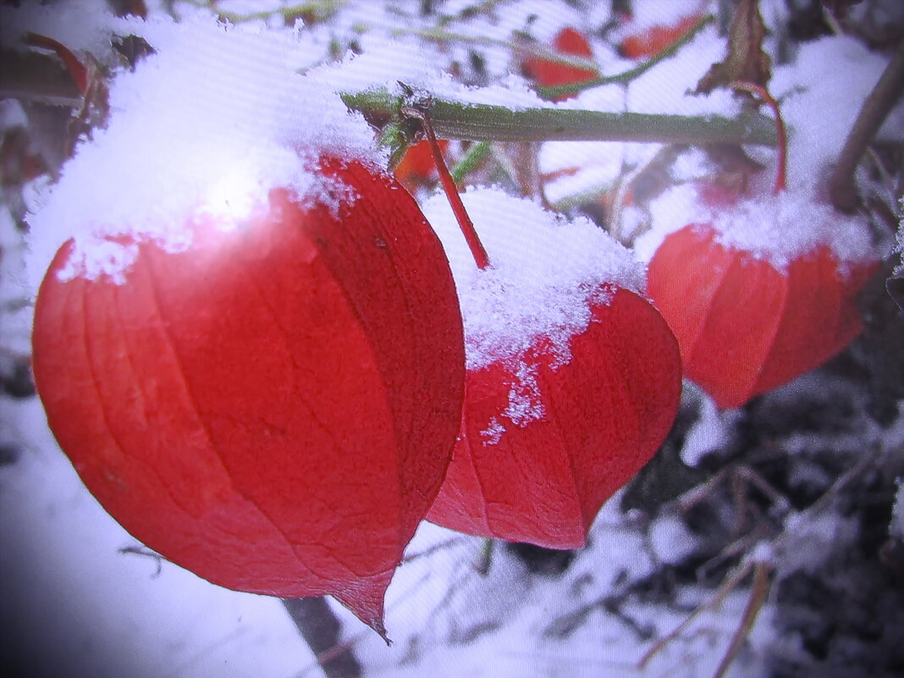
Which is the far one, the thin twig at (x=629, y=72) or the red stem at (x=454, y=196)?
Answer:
The thin twig
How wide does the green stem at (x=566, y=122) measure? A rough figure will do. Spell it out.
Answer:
Four millimetres
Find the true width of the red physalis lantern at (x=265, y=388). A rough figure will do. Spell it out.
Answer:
Forty-seven millimetres
